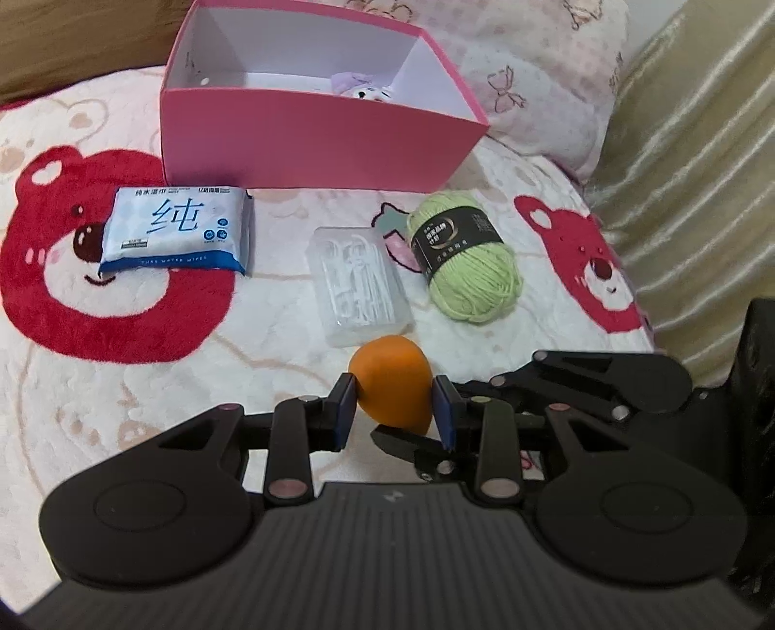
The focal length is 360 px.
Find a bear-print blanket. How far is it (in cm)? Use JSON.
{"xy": [103, 362], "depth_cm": 17.5}
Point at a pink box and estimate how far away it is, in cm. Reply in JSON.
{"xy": [251, 112], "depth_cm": 21.9}
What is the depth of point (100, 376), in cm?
16.9
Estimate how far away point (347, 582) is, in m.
0.039
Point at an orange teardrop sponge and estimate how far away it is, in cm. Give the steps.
Position in the image: (394, 375)
Endpoints: (389, 425), (391, 335)
Size in pixels = sqrt((391 - 389)^2 + (425 - 335)^2) = 90 px
Physical size ≈ 4.1 cm
Depth = focal length * physical size / size in pixels = 360 * 4.1 / 90 = 16.4 cm
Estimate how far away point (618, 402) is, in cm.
13.6
